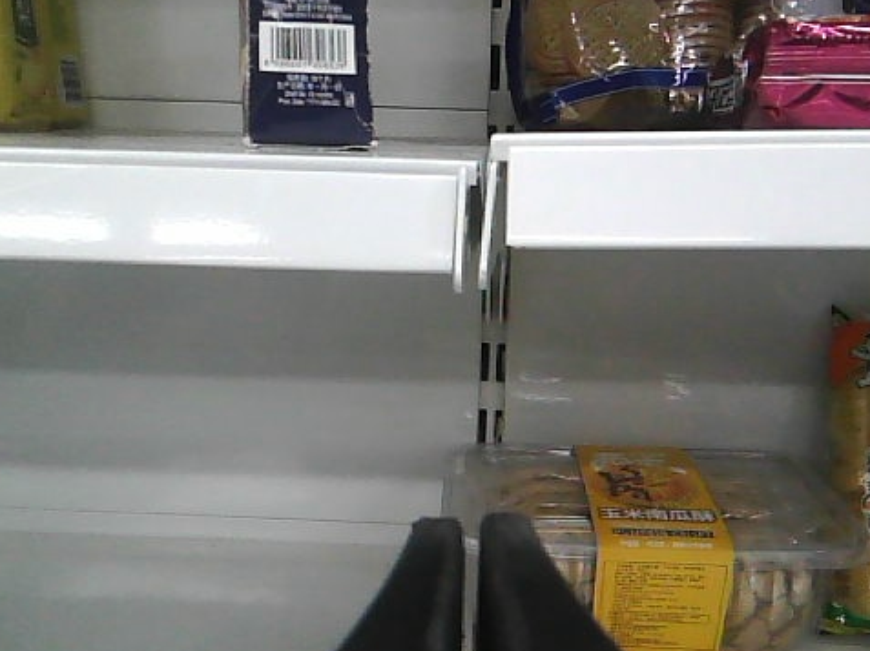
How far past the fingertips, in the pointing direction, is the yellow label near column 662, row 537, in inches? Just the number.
12.4
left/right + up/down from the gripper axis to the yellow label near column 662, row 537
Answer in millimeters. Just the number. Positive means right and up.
+108, -193
